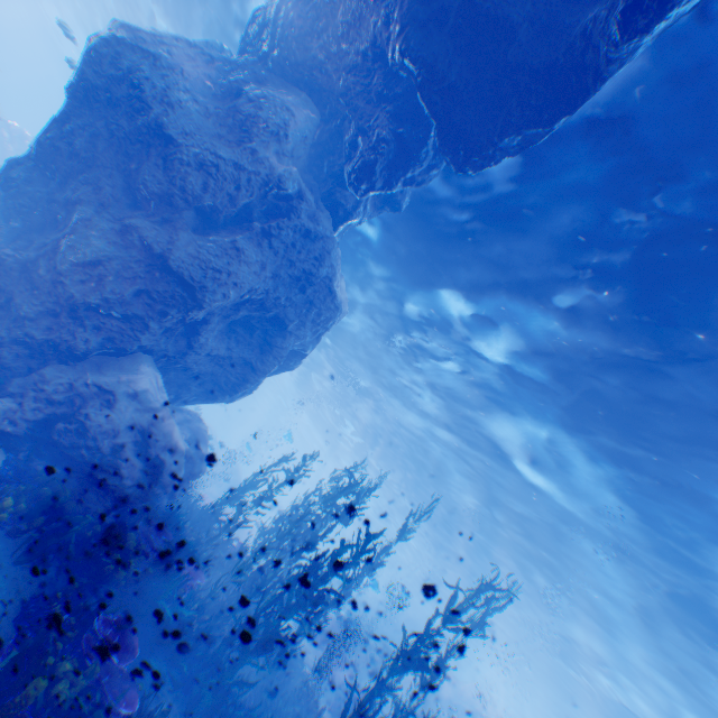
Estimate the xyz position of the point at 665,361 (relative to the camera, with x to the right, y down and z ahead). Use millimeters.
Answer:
(7312, 67, 8555)

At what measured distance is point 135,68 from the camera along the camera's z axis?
8484 mm

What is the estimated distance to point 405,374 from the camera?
1919 cm

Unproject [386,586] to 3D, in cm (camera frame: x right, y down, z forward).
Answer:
(585, 4833, 7638)

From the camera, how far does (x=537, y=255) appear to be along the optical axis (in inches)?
381

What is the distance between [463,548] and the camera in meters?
26.4

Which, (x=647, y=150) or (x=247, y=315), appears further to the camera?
(x=247, y=315)

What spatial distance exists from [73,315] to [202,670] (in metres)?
8.81

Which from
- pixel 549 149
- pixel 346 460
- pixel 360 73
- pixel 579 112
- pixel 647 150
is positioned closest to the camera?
pixel 647 150

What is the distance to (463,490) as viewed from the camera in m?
21.2

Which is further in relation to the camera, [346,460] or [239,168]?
[346,460]

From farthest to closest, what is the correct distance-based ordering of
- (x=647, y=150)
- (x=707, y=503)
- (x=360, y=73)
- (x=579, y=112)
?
(x=707, y=503) → (x=360, y=73) → (x=579, y=112) → (x=647, y=150)

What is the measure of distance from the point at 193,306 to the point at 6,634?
658cm

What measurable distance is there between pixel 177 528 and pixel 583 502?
14.4 meters

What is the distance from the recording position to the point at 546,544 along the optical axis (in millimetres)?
17094

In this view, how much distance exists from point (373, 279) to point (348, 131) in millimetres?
7532

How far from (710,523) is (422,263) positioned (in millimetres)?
11489

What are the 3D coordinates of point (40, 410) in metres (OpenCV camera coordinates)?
(-6.88, 1.10, 7.77)

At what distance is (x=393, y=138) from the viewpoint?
8766mm

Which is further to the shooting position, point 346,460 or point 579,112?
point 346,460

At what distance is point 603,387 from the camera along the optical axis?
10258 mm

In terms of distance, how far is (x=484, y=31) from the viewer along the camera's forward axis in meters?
6.62

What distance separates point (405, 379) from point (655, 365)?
11.8m
